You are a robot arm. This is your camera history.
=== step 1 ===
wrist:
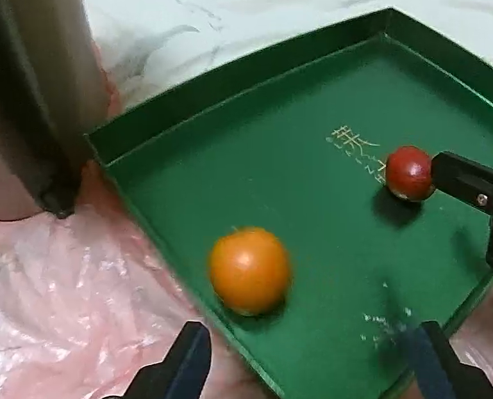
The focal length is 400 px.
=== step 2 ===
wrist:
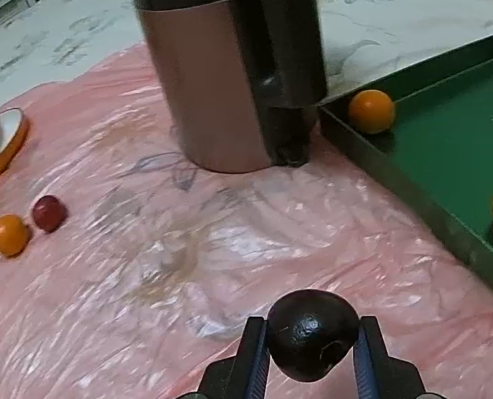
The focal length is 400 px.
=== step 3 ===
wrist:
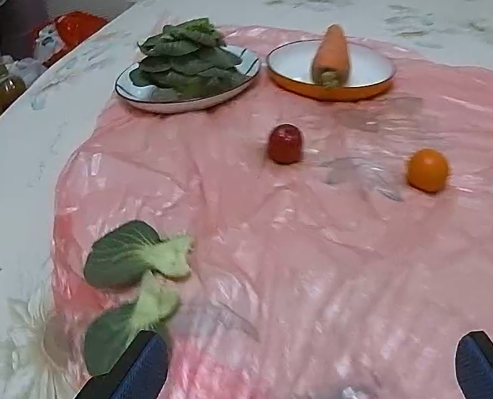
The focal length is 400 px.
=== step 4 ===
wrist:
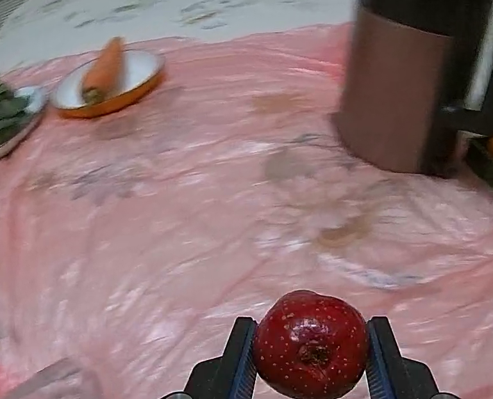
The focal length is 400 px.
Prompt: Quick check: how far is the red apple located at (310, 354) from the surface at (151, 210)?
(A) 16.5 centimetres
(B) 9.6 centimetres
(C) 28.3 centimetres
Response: (C)

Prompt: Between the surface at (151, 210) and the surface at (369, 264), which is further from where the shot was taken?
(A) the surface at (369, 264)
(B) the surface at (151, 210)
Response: (B)

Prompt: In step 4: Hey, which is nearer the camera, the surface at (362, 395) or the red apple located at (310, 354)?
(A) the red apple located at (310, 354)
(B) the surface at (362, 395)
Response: (A)

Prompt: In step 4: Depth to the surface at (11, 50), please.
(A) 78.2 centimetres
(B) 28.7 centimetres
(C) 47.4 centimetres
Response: (A)

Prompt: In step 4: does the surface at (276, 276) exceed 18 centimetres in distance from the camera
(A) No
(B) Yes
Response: (B)

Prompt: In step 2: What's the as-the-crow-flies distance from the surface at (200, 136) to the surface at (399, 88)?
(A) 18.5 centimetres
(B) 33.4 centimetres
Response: (A)

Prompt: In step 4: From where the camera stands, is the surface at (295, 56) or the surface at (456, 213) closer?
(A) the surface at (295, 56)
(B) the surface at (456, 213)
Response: (B)

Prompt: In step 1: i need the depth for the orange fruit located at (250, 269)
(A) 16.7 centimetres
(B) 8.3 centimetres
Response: (A)

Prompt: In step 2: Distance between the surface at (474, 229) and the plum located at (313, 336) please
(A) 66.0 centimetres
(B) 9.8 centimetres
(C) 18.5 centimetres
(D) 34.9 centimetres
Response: (C)

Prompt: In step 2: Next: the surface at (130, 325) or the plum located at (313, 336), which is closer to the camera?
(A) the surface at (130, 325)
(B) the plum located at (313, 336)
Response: (B)

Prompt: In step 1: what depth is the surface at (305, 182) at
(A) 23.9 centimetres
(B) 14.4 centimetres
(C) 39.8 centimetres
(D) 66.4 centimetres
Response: (A)

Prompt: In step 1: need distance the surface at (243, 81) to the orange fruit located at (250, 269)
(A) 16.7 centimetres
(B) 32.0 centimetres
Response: (A)

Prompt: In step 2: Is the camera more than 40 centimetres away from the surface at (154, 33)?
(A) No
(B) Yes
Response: (A)

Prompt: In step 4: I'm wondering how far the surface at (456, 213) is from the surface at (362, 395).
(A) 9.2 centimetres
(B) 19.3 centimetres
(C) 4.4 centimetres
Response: (B)

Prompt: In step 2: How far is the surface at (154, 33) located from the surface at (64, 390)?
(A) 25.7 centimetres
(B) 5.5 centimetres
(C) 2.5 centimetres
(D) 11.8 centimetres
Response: (A)

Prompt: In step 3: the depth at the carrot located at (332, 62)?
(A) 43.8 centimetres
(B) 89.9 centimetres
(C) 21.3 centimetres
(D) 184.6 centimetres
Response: (A)

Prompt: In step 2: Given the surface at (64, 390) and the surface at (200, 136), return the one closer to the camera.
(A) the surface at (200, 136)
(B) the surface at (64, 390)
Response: (B)

